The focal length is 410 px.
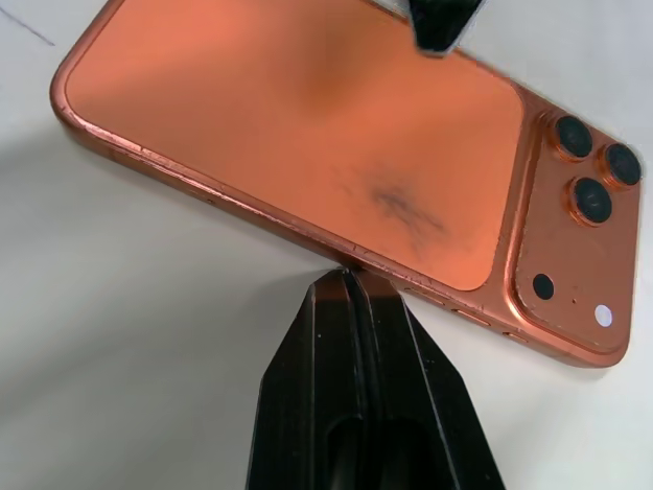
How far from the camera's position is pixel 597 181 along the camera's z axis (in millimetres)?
122

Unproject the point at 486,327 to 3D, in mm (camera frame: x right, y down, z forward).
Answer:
(41, 21, 107)

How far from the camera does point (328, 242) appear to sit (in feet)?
0.305

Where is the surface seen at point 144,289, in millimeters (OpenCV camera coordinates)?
(-40, 10, 91)

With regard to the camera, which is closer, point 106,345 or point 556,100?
point 106,345

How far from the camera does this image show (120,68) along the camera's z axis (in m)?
0.088

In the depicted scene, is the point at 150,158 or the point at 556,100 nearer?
the point at 150,158

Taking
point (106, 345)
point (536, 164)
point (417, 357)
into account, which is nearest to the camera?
point (417, 357)

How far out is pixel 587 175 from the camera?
123 mm

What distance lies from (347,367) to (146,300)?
0.170 ft

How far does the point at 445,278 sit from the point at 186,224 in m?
0.063

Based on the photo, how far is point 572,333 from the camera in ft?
0.345

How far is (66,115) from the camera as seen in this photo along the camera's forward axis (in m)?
0.083

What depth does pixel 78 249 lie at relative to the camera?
9.0 cm

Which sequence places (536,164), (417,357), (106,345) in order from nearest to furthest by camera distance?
1. (417,357)
2. (106,345)
3. (536,164)

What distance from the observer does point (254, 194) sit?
90 millimetres

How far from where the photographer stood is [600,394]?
0.378ft

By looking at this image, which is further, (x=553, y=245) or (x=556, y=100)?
(x=556, y=100)

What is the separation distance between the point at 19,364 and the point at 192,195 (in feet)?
0.161

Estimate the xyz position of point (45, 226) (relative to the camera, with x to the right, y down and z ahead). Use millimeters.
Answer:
(-62, -4, 89)

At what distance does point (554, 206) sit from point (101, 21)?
124 mm

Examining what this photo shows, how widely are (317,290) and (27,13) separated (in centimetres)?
9.6

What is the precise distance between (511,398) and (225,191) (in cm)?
8.8
